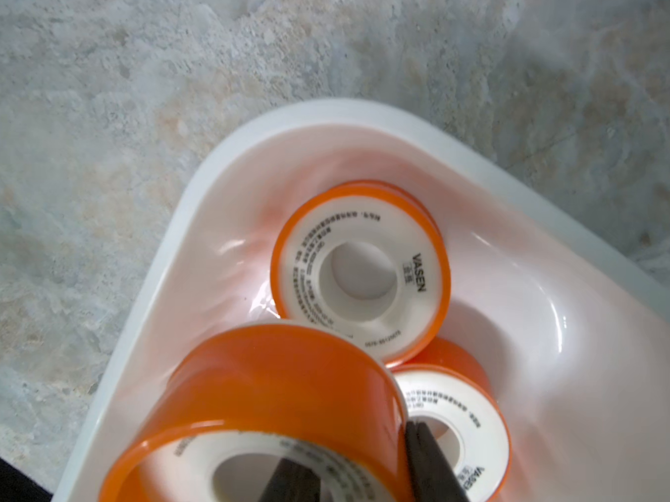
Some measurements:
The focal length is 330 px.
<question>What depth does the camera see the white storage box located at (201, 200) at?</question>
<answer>97 mm or so.</answer>
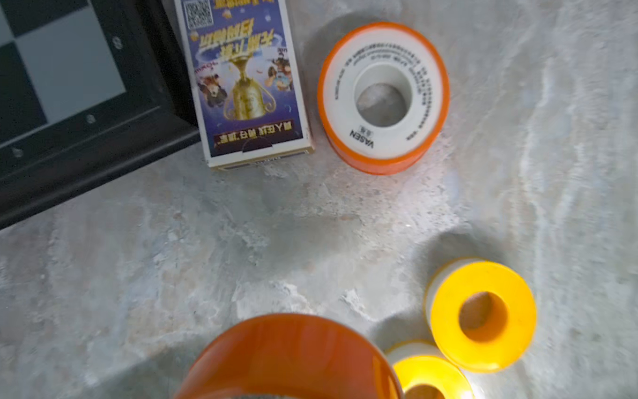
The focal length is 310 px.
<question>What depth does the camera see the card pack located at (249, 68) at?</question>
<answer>195 mm or so.</answer>
